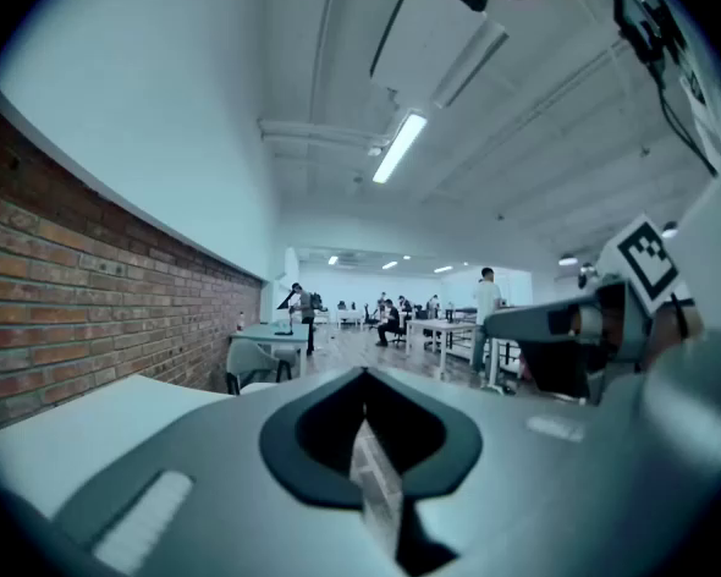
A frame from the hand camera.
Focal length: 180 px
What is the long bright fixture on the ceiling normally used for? Lighting the room
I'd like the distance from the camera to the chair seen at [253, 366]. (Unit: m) Depth: 1.39 m.
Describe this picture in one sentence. A wide-angle view from a robot's camera shows a bright, open workspace with a brick wall on the left, several tables, and people standing and sitting in the background.
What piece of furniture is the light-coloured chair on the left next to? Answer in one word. Table
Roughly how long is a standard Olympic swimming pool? About 50 metres
